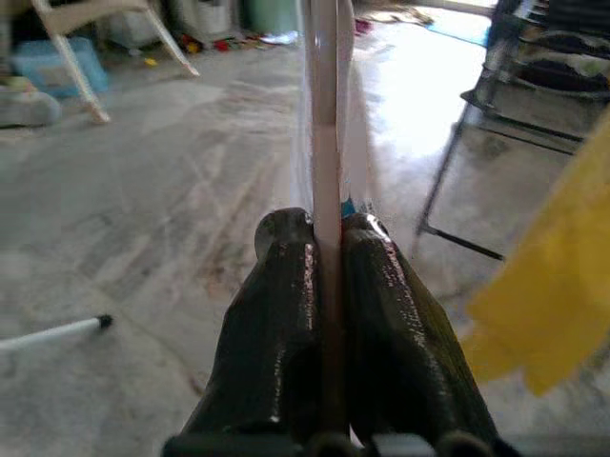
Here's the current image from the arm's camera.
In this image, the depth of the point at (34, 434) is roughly 0.750 meters.
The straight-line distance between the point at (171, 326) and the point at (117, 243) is 0.322 meters.
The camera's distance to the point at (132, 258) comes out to 1.022 meters.
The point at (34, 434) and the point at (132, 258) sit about 0.421 meters from each other.
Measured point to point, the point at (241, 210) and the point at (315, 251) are 1.099 meters apart.
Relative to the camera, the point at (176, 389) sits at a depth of 0.802 meters.
